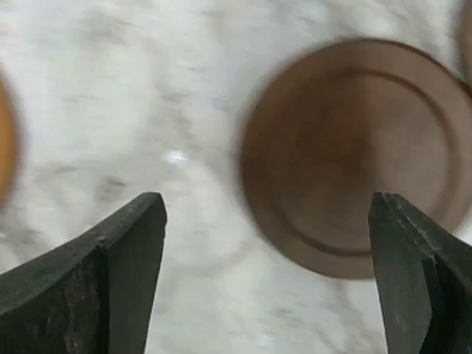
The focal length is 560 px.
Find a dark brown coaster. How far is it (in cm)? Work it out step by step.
Position in the image: (365, 117)
Edges: (253, 216), (464, 92)
Span in pixels = √((464 − 253)² + (216 − 92)²) = 245 px
Real span ≈ 8.8 cm
Depth = focal length × real span / span in pixels = 560 × 8.8 / 245 = 20.1 cm
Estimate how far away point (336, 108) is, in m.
0.196
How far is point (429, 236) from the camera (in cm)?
10.7
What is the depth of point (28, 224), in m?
0.215
